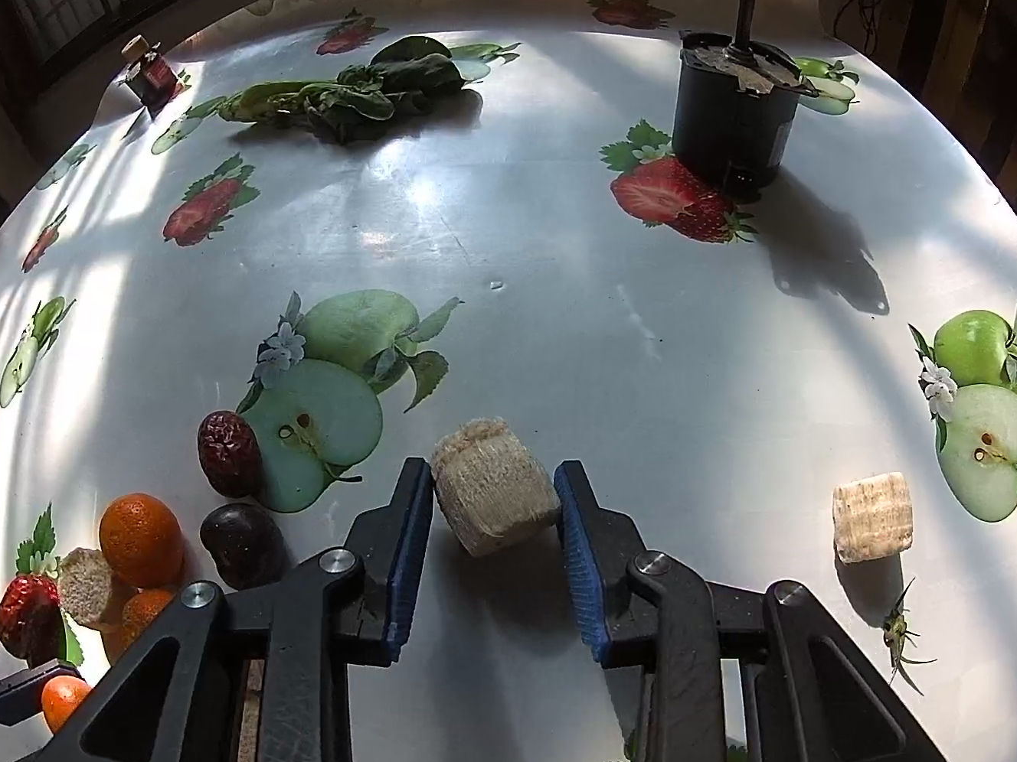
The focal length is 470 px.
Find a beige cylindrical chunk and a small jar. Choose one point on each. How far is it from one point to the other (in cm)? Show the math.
Beige cylindrical chunk: at (494, 496), depth: about 10.7 cm
Small jar: at (152, 75), depth: about 39.2 cm
Gap in the image plane: about 55.8 cm
Depth gap = 39.2 - 10.7 = 28.5 cm
Distance = sqrt(gap in the image plane^2 + depth gap^2) = sqrt(55.8^2 + 28.5^2) = 62.7 cm
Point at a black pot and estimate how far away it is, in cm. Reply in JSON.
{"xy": [734, 117], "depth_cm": 16.1}
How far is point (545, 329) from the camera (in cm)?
16.0
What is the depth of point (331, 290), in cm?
18.4
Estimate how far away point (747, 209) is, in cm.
18.1
